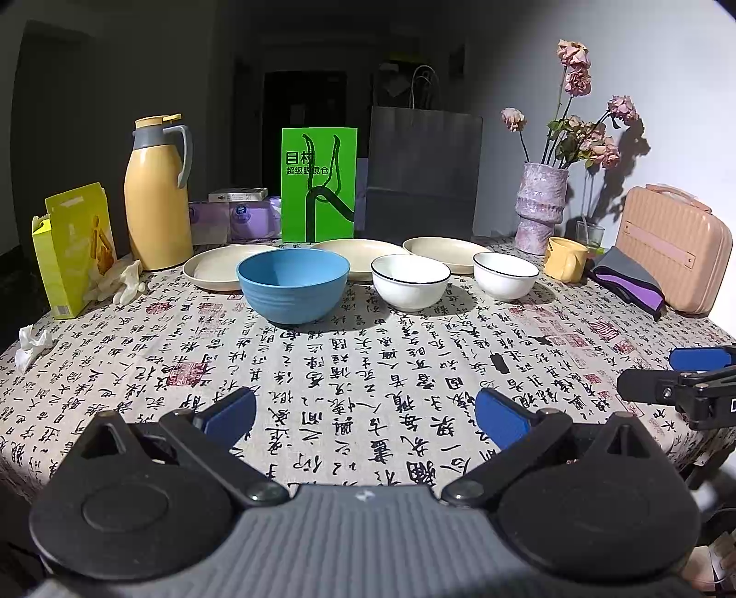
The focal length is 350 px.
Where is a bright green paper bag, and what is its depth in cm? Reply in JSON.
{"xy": [318, 158], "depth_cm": 72.3}
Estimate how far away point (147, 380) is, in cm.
31.2
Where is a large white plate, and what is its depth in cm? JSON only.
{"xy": [210, 271], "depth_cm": 60.0}
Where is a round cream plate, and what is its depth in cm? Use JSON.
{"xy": [456, 254], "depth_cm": 75.9}
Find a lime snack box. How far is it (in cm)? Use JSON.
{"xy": [83, 216], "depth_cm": 43.3}
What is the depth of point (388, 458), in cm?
25.8
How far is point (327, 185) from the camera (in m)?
0.75
